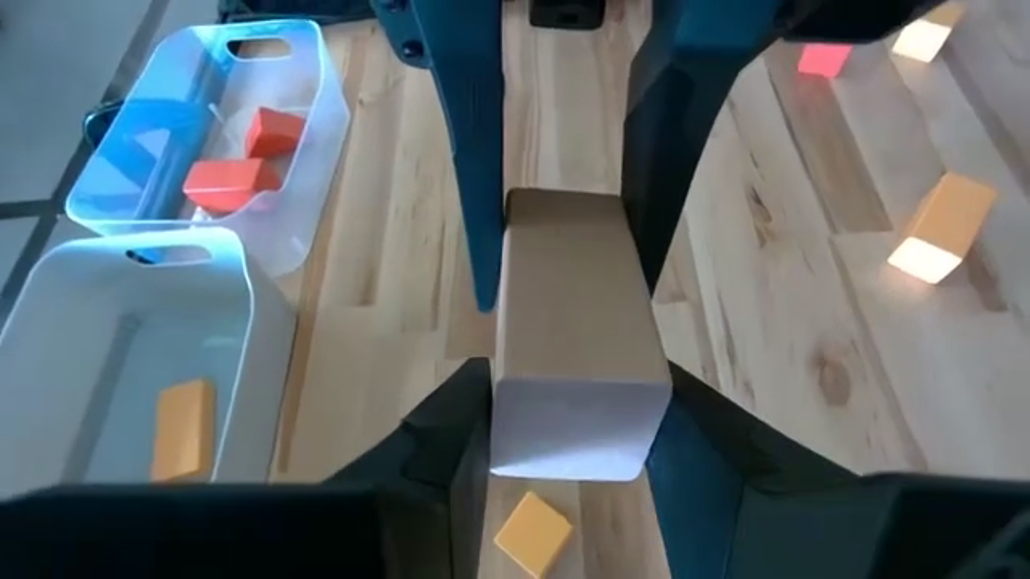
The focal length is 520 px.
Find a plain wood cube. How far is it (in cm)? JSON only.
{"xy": [585, 383], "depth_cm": 8.4}
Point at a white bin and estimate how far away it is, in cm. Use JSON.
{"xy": [126, 327], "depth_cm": 37.2}
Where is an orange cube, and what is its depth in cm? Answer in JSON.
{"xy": [277, 127], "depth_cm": 43.9}
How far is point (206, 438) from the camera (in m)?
0.328
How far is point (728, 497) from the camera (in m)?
0.065
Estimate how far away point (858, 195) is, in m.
0.368
